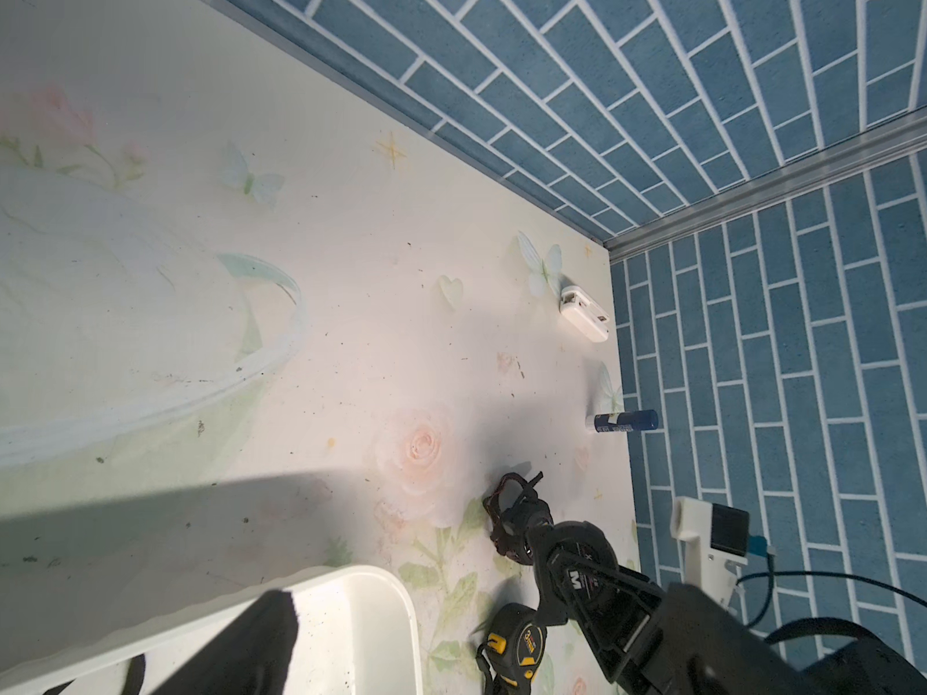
Q1. Along the viewing direction, how far away is the black tape measure seen at x=512, y=650 (centimeters)? Reply in plain English.
A1. Maybe 35.8 centimeters.

Q2. How far must the end effector travel sideways and vertically to aim directly at the black tape measure seen at x=512, y=650 (centimeters)? Reply in plain English.
A2. Approximately 3.1 centimeters right and 28.7 centimeters down.

